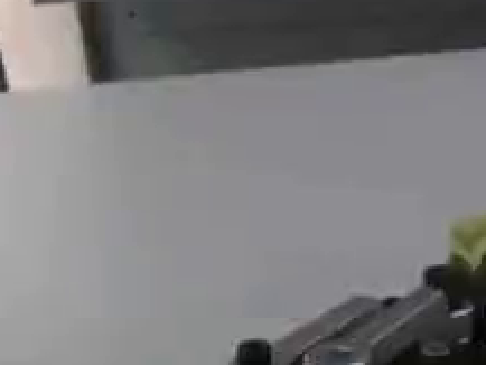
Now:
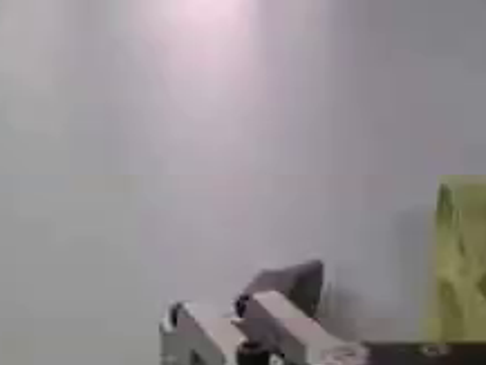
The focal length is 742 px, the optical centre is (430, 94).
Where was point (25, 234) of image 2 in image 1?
out of view
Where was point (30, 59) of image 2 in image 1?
out of view
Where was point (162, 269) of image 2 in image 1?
out of view
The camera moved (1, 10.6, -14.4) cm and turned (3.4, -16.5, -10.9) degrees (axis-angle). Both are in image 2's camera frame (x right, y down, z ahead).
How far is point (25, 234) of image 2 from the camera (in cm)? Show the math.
Match in image 1: out of view, so can't triangulate
Depth by eye ≈ 24.3 cm
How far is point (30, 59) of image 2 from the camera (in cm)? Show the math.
Match in image 1: out of view, so can't triangulate
Depth by eye ≈ 37.8 cm
